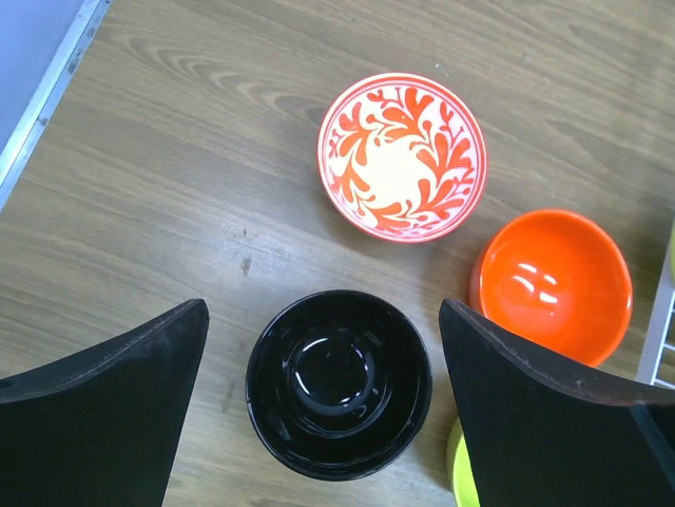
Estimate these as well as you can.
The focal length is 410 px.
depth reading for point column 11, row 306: 11.1 inches
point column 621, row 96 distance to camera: 14.3 inches
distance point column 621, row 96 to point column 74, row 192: 18.0 inches
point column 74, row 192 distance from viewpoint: 11.6 inches
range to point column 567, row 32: 14.3 inches
